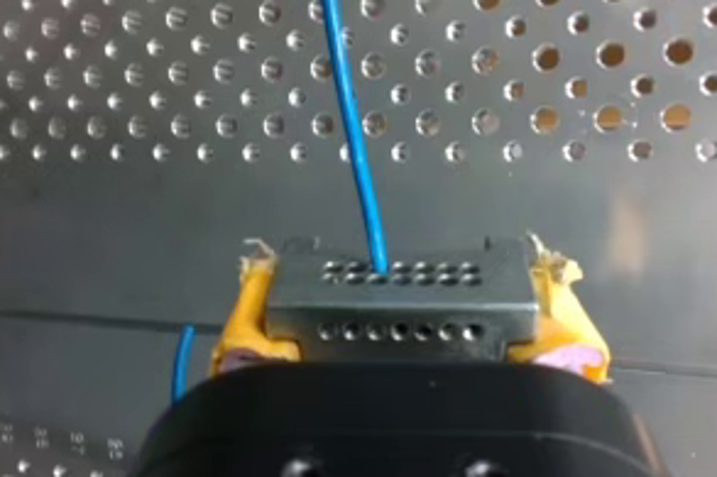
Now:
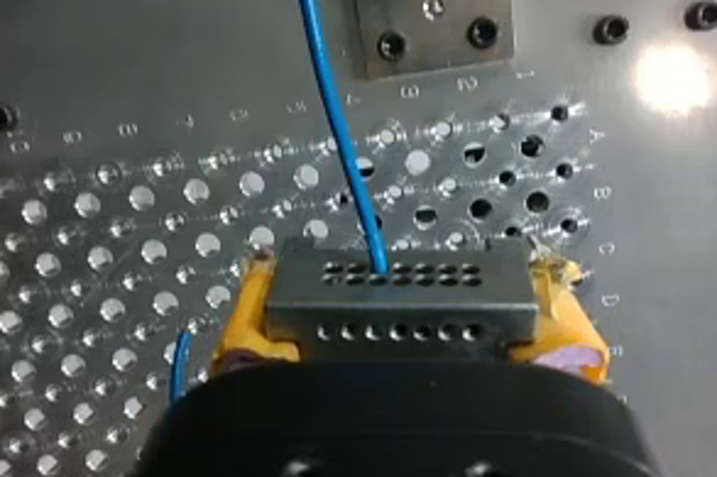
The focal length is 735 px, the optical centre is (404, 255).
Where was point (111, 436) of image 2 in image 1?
out of view
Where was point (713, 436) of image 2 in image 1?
out of view
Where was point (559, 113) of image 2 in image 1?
out of view
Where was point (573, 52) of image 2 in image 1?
out of view
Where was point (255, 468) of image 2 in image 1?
on the gripper
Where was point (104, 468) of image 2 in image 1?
out of view
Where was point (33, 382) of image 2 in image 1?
out of view
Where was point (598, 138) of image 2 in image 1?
out of view
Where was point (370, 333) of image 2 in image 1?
moved
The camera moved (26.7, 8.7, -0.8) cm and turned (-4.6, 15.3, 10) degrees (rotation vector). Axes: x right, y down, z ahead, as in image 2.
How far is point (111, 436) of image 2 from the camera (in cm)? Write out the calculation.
Same point in image 1: out of view, so can't triangulate
Depth ≈ 29.9 cm
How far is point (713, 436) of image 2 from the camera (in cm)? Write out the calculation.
Same point in image 1: out of view, so can't triangulate
Depth ≈ 30.2 cm
